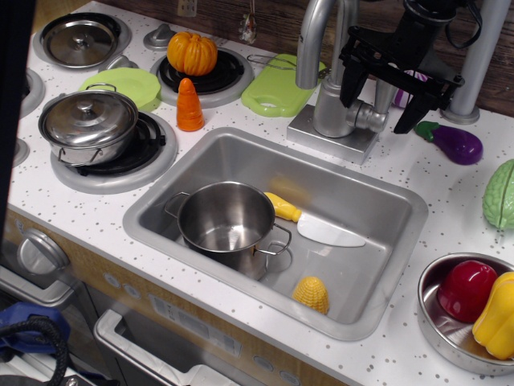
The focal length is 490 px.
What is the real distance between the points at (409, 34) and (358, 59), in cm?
4.8
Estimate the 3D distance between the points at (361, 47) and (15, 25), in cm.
33.4
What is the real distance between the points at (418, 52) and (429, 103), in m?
0.044
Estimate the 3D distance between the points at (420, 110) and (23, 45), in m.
0.344
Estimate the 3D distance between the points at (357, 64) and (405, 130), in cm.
7.3
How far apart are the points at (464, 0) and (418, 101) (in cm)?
8.7
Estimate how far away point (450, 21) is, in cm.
35.6
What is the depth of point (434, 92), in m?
0.398
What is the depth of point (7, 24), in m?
0.123
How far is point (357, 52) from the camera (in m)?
0.413
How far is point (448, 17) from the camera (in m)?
0.357
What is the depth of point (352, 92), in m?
0.435
